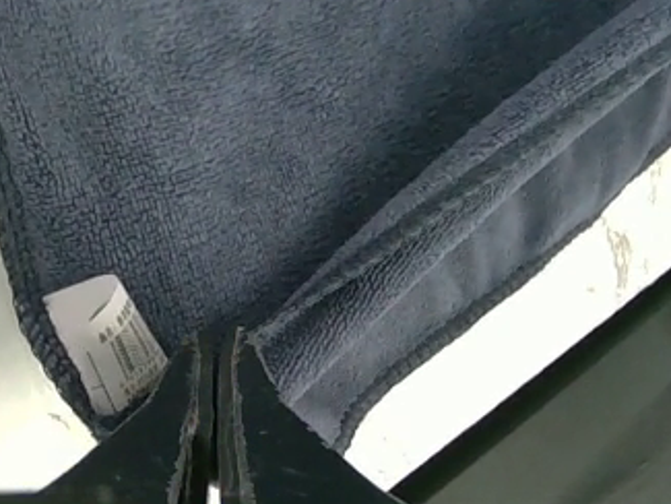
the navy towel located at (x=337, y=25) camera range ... 7.8 inches
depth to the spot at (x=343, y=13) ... 7.9 inches
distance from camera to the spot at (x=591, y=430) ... 12.8 inches
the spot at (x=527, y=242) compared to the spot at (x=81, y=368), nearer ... the spot at (x=81, y=368)
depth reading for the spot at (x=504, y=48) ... 9.2 inches
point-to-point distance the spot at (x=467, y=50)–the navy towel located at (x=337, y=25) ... 1.8 inches
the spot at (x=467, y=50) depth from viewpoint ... 9.0 inches
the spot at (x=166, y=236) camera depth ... 6.5 inches
